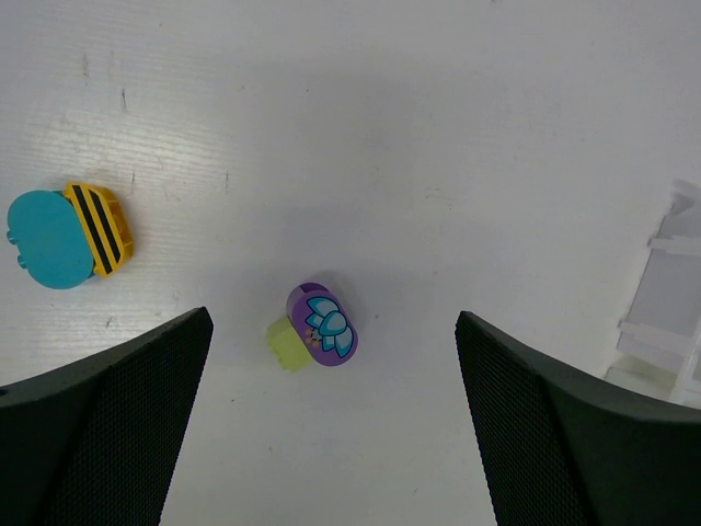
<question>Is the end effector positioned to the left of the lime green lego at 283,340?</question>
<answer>no</answer>
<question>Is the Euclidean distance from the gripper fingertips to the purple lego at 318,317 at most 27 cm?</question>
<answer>yes</answer>
